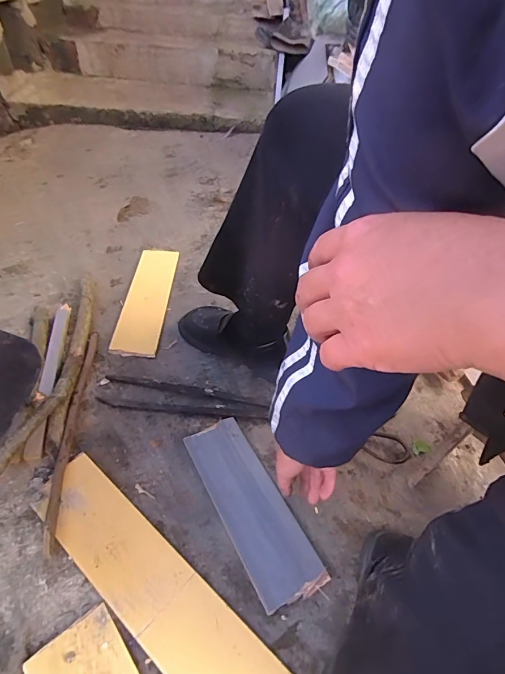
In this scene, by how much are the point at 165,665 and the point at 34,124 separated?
5.669 ft

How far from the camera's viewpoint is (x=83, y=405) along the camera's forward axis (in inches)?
24.09

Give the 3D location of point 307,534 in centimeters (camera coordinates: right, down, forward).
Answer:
(7.3, 26.2, 50.2)

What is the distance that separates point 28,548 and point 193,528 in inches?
7.82

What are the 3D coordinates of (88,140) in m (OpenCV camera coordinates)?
(-0.594, -0.713, 1.372)

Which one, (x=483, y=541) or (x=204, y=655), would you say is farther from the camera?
(x=204, y=655)

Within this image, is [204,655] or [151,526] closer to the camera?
[204,655]

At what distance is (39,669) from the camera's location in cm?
38.5

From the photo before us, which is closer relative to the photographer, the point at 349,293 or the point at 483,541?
the point at 349,293

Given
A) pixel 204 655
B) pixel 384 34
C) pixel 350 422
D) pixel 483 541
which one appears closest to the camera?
pixel 384 34

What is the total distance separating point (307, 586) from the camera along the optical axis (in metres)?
0.45

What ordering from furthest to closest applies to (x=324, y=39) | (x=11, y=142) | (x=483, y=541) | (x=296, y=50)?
1. (x=296, y=50)
2. (x=11, y=142)
3. (x=324, y=39)
4. (x=483, y=541)

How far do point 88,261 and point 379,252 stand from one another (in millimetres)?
843

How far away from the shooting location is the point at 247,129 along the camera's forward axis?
56.19 inches

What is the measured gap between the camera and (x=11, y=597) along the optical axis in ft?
1.40

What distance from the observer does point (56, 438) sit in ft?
1.79

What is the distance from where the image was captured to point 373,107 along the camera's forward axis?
184mm

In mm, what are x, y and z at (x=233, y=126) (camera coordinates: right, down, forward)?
(-72, -796, 1434)

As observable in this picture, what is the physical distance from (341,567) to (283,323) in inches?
13.57

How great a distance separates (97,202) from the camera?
1093 mm

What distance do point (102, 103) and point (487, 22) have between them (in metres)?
1.69

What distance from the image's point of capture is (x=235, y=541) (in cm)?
48.8

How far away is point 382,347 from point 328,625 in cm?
42.9
